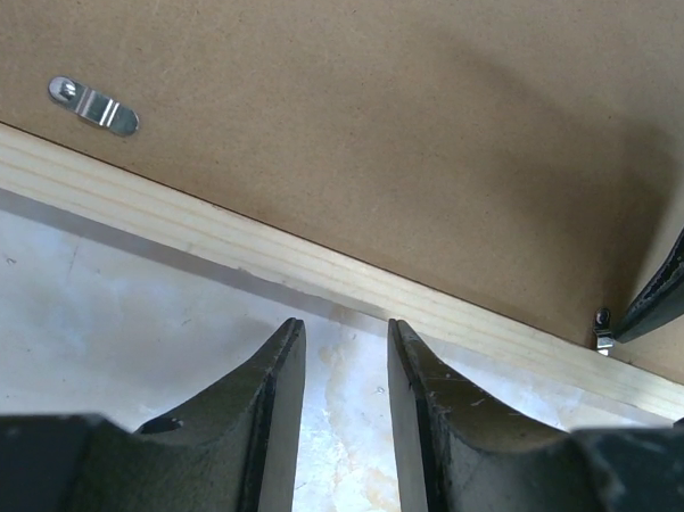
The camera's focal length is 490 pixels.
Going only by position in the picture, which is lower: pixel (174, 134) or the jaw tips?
the jaw tips
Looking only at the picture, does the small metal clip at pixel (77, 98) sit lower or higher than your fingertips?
higher
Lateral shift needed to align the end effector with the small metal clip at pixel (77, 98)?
left: 7.1 cm
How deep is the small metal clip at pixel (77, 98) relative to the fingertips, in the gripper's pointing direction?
around 3.7 cm
